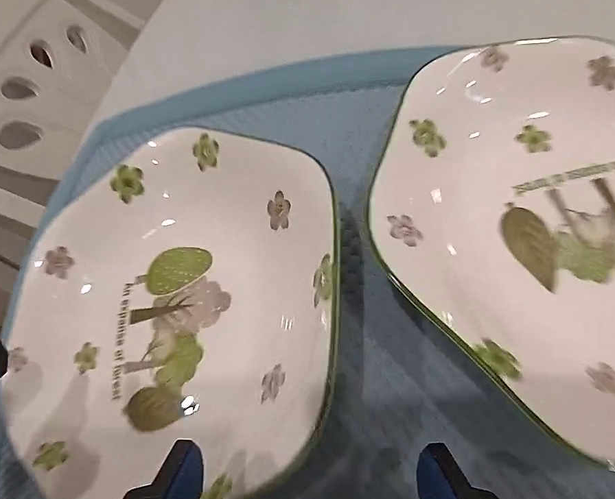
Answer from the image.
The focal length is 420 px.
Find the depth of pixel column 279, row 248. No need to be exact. Roughly 18 centimetres.
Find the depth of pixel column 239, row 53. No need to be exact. Roughly 31 centimetres.
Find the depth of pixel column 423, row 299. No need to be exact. Roughly 12 centimetres.
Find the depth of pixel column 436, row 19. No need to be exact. Roughly 26 centimetres.
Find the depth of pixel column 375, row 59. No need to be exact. Roughly 23 centimetres.
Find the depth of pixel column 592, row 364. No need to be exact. Roughly 12 centimetres.
